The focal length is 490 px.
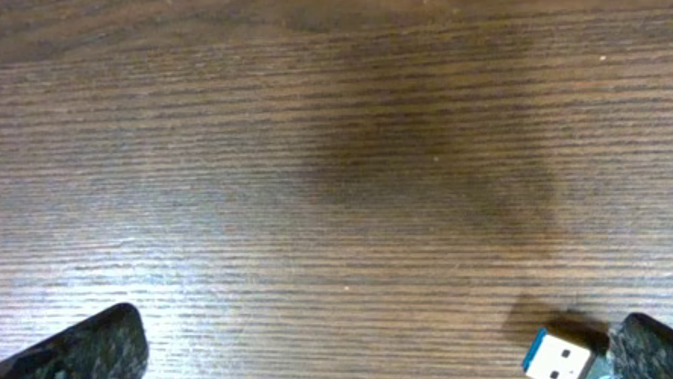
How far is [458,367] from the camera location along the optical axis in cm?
12.8

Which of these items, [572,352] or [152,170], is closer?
[572,352]

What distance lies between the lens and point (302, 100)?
12.1cm

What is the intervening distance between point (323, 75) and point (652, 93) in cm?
7.5

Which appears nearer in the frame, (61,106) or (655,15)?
(655,15)

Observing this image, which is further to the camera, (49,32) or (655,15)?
(49,32)

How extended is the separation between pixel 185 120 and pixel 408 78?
58mm

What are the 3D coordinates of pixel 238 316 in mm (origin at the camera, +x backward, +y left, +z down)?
(-140, 26, 34)

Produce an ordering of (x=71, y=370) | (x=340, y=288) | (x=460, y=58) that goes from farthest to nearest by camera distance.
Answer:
(x=340, y=288)
(x=460, y=58)
(x=71, y=370)

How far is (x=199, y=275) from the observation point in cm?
14.0

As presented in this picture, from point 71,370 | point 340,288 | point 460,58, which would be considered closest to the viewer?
point 71,370

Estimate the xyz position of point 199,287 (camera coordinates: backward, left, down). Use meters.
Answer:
(-0.141, 0.037, 0.027)

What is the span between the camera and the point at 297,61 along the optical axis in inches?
4.67

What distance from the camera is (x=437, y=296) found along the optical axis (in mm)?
125

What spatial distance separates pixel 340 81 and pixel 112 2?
0.061 metres

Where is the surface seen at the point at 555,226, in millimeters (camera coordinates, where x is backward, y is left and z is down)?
(-113, -52, 9)

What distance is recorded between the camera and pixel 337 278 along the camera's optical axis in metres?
0.130

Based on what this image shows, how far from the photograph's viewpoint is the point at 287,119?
123 mm

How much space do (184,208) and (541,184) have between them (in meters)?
0.092

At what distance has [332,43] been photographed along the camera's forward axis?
0.115 metres

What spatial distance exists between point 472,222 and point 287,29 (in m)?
0.064

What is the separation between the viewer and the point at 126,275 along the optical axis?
0.478 ft
